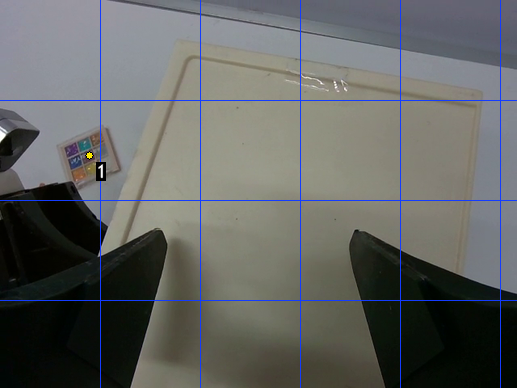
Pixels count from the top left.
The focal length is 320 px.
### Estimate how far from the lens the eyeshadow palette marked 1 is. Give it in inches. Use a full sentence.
Measured from the camera, the eyeshadow palette marked 1 is 17.1 inches away.

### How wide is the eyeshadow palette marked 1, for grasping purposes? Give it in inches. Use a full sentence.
The true width of the eyeshadow palette marked 1 is 3.0 inches.

